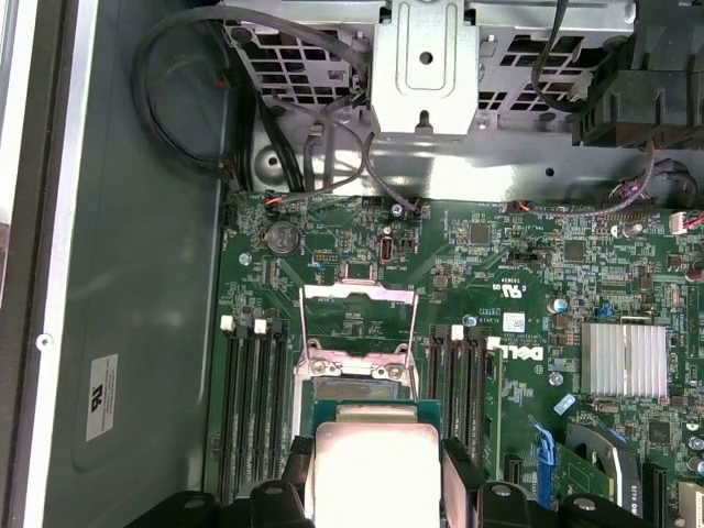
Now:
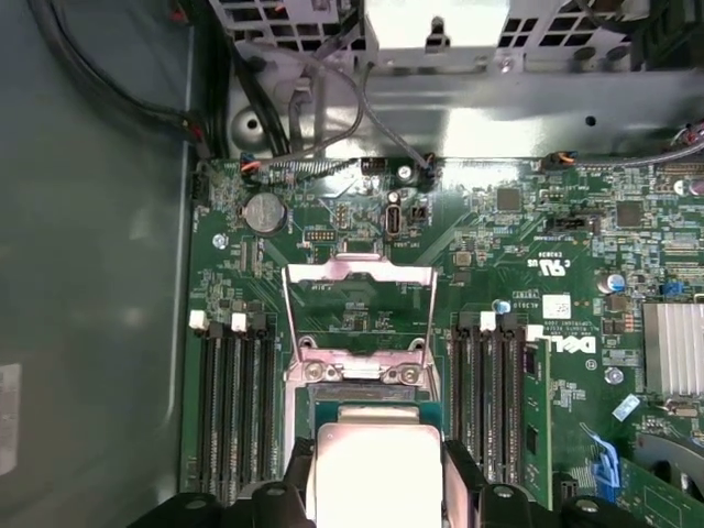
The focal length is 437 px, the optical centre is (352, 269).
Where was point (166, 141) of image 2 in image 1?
[206, 180]
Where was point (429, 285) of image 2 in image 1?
[412, 304]
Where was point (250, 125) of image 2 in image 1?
[271, 162]
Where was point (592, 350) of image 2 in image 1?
[540, 358]
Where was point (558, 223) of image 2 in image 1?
[516, 257]
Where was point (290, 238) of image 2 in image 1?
[302, 258]
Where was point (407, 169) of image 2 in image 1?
[399, 207]
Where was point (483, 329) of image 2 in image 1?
[454, 338]
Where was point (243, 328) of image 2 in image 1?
[263, 331]
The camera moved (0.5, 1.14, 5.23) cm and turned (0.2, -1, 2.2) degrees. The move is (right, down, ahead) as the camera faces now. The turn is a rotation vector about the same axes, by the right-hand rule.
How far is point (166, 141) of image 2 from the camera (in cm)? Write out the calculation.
In image 1: (206, 180)
Lens distortion: small
With the camera's turn undone = (206, 180) rotated by (-0.2, 1, -2.2) degrees = (211, 188)
Shift in y = 188 - 141 = 47 px
Pixels from centre = 188 - 269 = -81 px
Depth = (focal length * move down - pixels from centre * move ahead) / shift = (437 * 1.14 - (-81) * 5.23) / 47 = (498.18 - (-423.63)) / 47 = 921.81 / 47 = 19.6 cm
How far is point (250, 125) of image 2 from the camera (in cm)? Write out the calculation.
In image 1: (271, 162)
Lens distortion: small
With the camera's turn undone = (271, 162) rotated by (-0.2, 1, -2.2) degrees = (275, 167)
Shift in y = 167 - 125 = 42 px
Pixels from centre = 167 - 269 = -102 px
Depth = (focal length * move down - pixels from centre * move ahead) / shift = (437 * 1.14 - (-102) * 5.23) / 42 = (498.18 - (-533.46)) / 42 = 1031.64 / 42 = 24.6 cm
